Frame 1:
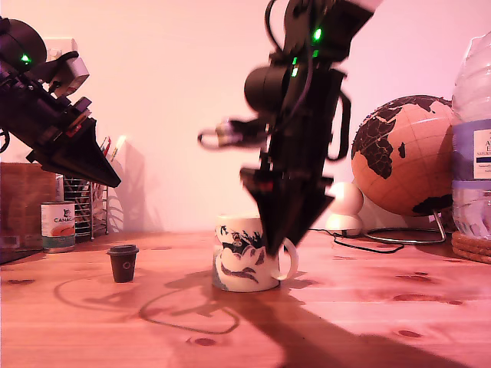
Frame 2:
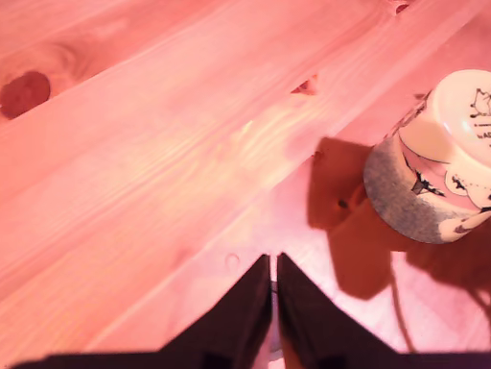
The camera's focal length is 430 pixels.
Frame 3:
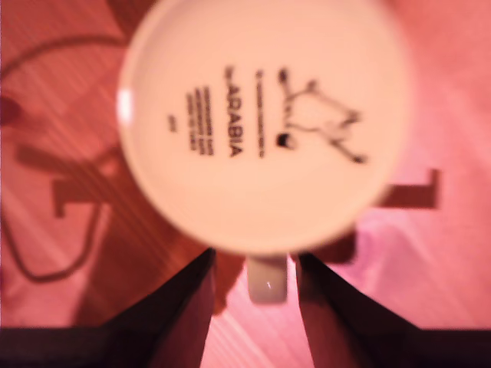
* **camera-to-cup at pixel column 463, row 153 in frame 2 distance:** 217 millimetres.
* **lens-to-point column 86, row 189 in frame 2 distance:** 267 millimetres.
